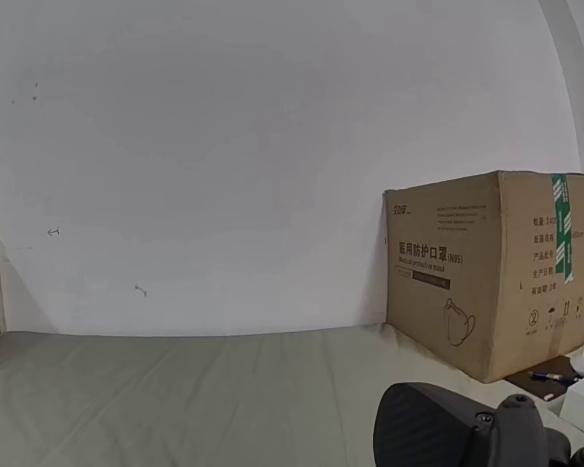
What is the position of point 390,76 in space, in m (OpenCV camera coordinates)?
(0.436, -0.623, 1.334)

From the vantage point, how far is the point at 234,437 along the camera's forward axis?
57.6 centimetres

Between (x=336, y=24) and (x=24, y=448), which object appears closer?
(x=24, y=448)

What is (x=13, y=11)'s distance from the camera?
37.78 inches

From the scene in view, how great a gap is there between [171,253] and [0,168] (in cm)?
78.0

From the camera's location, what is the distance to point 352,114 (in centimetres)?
129.9

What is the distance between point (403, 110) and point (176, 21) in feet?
3.181

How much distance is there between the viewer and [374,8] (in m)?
1.323

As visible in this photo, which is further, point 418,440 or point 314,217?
point 314,217

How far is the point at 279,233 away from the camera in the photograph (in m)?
1.248

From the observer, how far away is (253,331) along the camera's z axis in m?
1.235

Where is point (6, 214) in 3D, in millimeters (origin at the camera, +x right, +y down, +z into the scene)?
(-1070, -63, 1007)

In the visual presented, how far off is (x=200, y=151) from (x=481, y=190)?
899mm

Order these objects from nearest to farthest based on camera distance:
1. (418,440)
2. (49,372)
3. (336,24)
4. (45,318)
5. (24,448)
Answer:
1. (418,440)
2. (24,448)
3. (49,372)
4. (45,318)
5. (336,24)

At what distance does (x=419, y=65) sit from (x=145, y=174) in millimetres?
1227

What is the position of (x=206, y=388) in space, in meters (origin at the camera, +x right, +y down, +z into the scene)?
(-0.186, 0.374, 0.769)

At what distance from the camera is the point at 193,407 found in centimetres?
67.0

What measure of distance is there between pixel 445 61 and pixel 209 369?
5.085 ft

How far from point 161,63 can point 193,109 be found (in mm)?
228

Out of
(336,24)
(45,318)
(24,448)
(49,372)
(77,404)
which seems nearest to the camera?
(24,448)

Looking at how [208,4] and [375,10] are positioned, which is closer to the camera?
[208,4]

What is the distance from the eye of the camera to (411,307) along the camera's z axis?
115.8 cm

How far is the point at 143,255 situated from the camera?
3.747 feet
